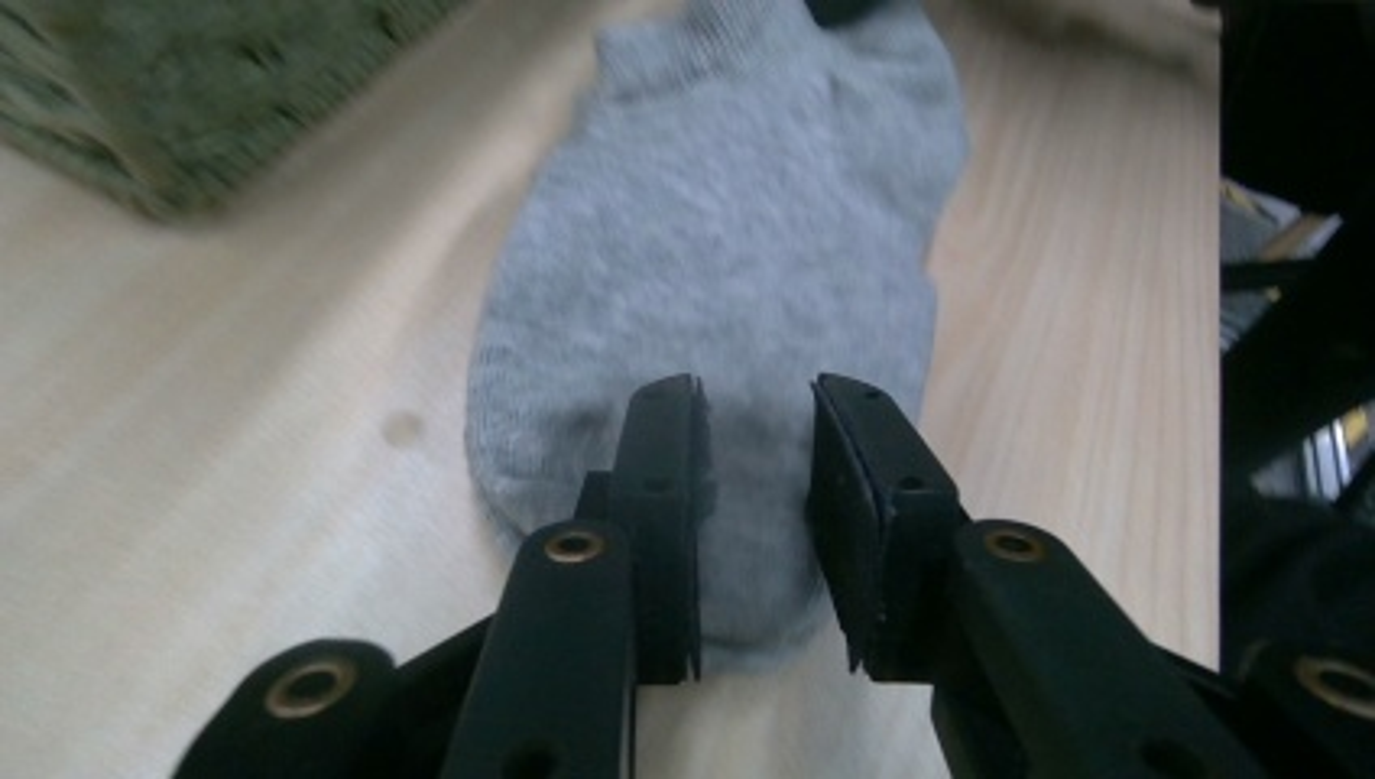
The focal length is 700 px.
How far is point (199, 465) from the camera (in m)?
0.103
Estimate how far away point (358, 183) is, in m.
0.133
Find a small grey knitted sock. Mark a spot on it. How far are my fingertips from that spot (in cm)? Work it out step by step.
Where the fingertips would meet: at (752, 430), depth ≈ 11.2 cm
Small grey knitted sock: at (715, 258), depth ≈ 11.9 cm
Forward = object depth − fingertip depth = 11.9 − 11.2 = 0.7 cm
Right of the fingertips ≈ -0.6 cm
Down from the fingertips ≈ -2.9 cm
Distance = √(forward² + right² + down²) = √(0.7² + (-0.6)² + (-2.9)²) = 3.0 cm
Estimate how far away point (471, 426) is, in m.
0.104
